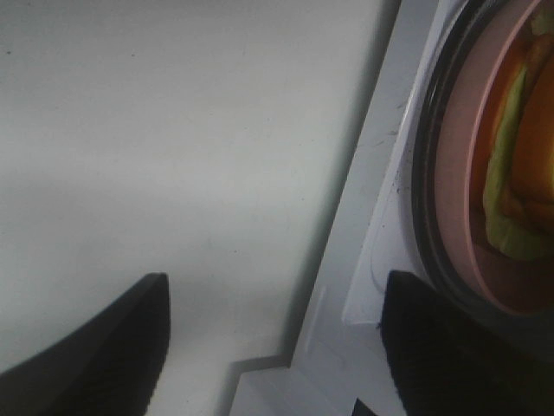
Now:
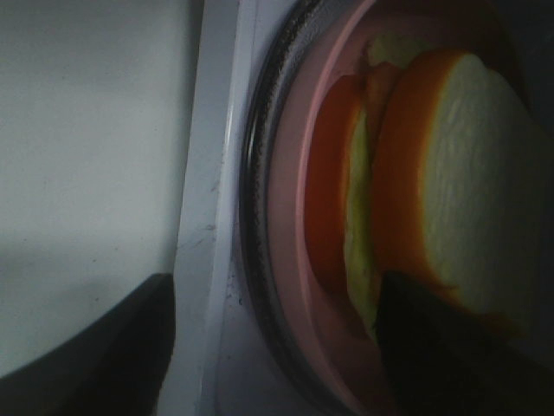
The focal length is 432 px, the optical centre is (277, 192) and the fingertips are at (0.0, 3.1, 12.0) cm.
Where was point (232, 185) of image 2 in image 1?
[415, 107]
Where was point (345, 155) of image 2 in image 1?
[504, 97]
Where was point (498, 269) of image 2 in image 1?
out of view
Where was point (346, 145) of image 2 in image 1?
[506, 90]
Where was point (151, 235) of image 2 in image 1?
[334, 135]
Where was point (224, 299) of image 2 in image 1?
[391, 185]
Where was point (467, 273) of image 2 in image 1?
out of view
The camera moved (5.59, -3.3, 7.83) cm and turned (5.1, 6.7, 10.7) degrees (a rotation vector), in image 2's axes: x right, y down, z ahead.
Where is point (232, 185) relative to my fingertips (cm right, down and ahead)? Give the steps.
In image 1: (415, 107)
Lens distortion: small
Without the rotation = (415, 107) rotated by (-5.1, -6.7, -10.7) degrees = (346, 130)
Parallax in x = 346 - 232 = 114 px
Pixels from centre = 346 - 277 = 69 px
Depth = (focal length × move right - pixels from centre × move ahead) / parallax = (432 × 5.59 - 69 × 7.83) / 114 = (2414.88 - 540.27) / 114 = 1874.61 / 114 = 16.4 cm
Right of the camera = (x - centre x) × depth / focal length = (232 - 277) × 16.4 / 432 = -1.7 cm
Down from the camera = (y - centre y) × depth / focal length = (185 - 192) × 16.4 / 432 = -0.3 cm
From the fingertips = (right, down, depth) - fingertips = (-1.7, -0.3, 16.4) - (0.0, 3.1, 12.0) = (-1.7, -3.4, 4.4) cm
Between the fingers? no
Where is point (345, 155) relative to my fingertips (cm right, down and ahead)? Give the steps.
In image 1: (504, 97)
Lens distortion: small
Without the rotation = (504, 97) rotated by (-5.1, -6.7, -10.7) degrees = (424, 107)
Parallax in x = 424 - 345 = 79 px
Pixels from centre = 424 - 277 = 147 px
Depth = (focal length × move right - pixels from centre × move ahead) / parallax = (432 × 5.59 - 147 × 7.83) / 79 = (2414.88 - 1151.01) / 79 = 1263.87 / 79 = 16.0 cm
Right of the camera = (x - centre x) × depth / focal length = (345 - 277) × 16.0 / 432 = 2.5 cm
Down from the camera = (y - centre y) × depth / focal length = (155 - 192) × 16.0 / 432 = -1.4 cm
From the fingertips = (right, down, depth) - fingertips = (2.5, -1.4, 16.0) - (0.0, 3.1, 12.0) = (2.5, -4.5, 4.0) cm
Between the fingers? no
